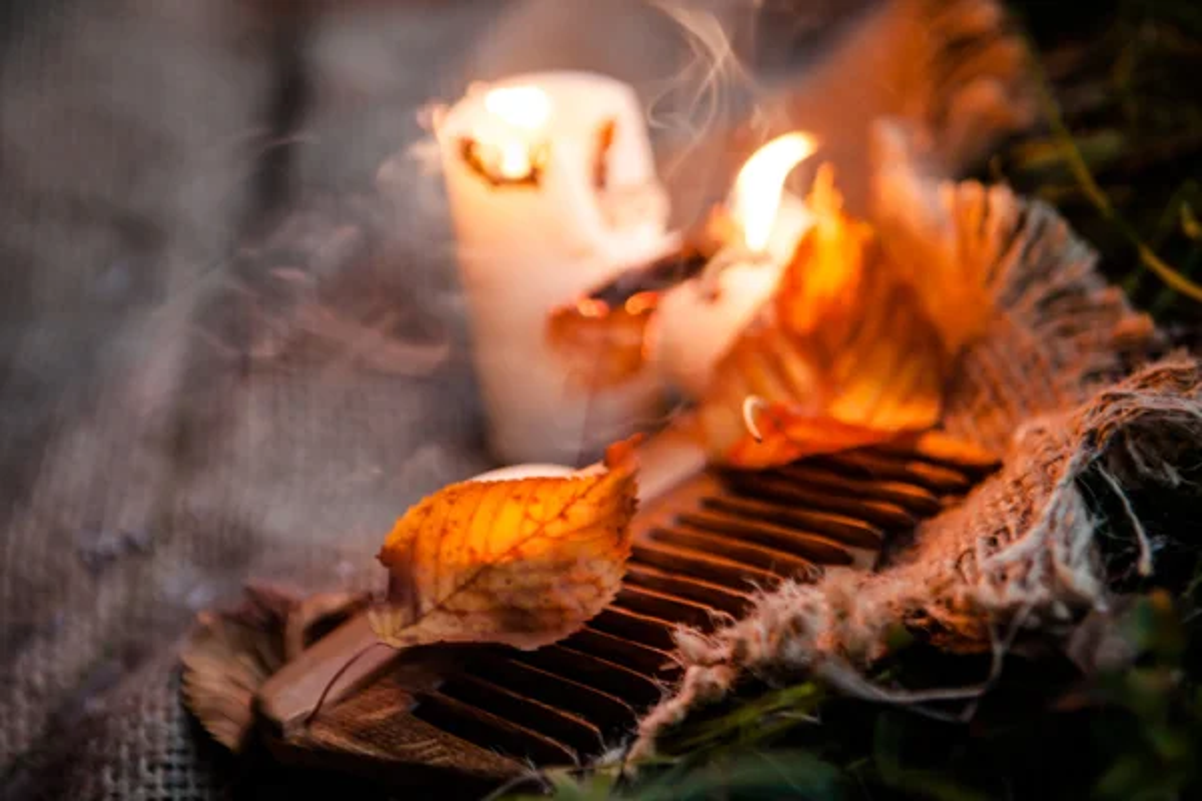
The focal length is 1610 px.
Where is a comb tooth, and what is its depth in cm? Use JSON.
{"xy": [772, 537], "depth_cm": 34.5}
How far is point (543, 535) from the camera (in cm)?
31.7
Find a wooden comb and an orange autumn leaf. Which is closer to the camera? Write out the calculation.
Wooden comb: at (624, 639), depth ≈ 32.1 cm
Orange autumn leaf: at (828, 353), depth ≈ 39.7 cm
Compare the depths: 32.1 < 39.7
Closer to the camera: wooden comb
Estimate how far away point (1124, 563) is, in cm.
30.2
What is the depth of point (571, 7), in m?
0.496
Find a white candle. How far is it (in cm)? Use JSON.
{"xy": [549, 249], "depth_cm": 39.3}
